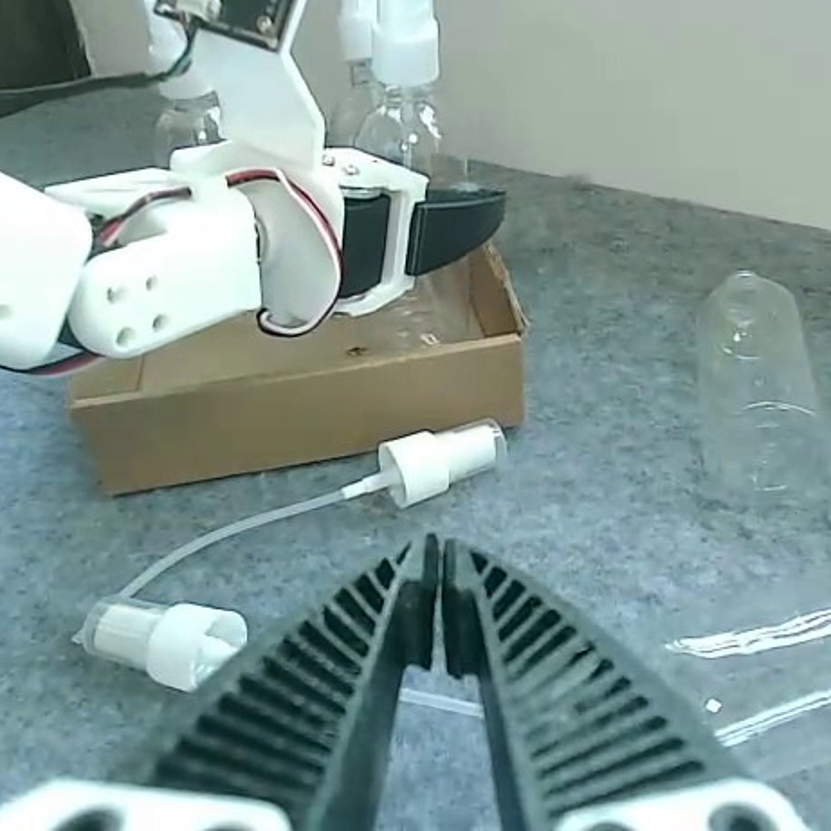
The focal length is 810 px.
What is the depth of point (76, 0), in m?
0.633
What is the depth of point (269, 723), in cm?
8.9
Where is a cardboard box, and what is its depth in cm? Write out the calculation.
Pixel: (231, 399)
Endpoints: (94, 454), (524, 328)
Size in pixels = sqrt((524 - 94)**2 + (454 - 328)**2) = 448 px
Physical size ~ 15.2 cm
Depth = focal length * physical size / size in pixels = 810 * 15.2 / 448 = 27.5 cm
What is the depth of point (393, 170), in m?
0.252
